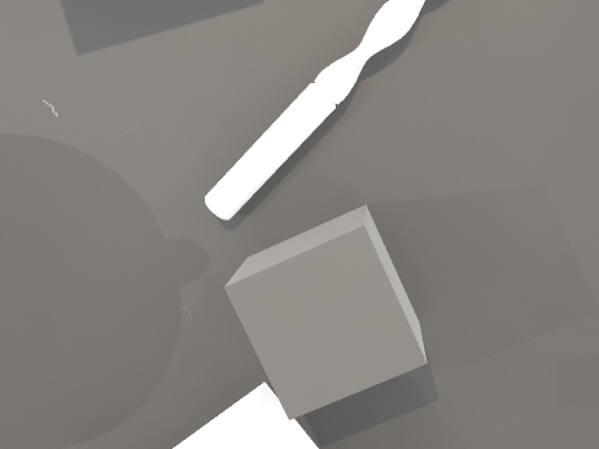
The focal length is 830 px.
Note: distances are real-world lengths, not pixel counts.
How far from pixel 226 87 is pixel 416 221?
55 millimetres

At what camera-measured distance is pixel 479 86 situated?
0.630 feet

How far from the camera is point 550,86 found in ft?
0.626

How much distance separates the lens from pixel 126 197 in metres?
0.204

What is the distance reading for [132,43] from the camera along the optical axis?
7.78 inches

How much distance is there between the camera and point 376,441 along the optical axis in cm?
20.8

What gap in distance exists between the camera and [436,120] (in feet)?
0.637

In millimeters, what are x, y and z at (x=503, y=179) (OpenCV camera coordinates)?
(48, -11, 195)

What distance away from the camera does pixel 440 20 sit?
191 millimetres

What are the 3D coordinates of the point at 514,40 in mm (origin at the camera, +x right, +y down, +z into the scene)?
(49, -42, 190)

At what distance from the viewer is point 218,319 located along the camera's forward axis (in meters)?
0.206

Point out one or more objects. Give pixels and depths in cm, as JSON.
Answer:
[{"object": "cube", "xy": [327, 313], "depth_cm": 17.1}]
